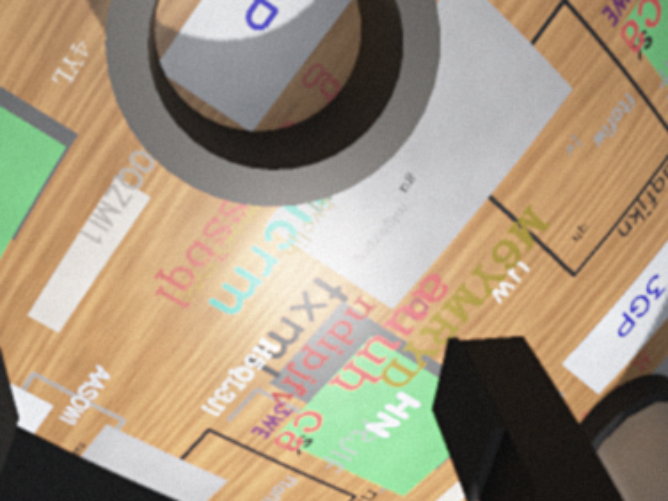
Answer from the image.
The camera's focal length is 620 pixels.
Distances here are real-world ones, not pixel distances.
| the point at <279, 430> to the point at <539, 143> straight line | 18 centimetres |
| the point at <22, 485> to the point at <363, 500> straight line | 142 centimetres |
| the point at <373, 478> to the point at <84, 189> straight line | 22 centimetres |
| the point at <363, 500> depth from viewpoint | 34 centimetres |
| depth at the point at <373, 478> | 33 centimetres |
| the point at <84, 189> or the point at <539, 143> in front | the point at <84, 189> |
| depth reading for the point at <22, 485> | 140 centimetres |
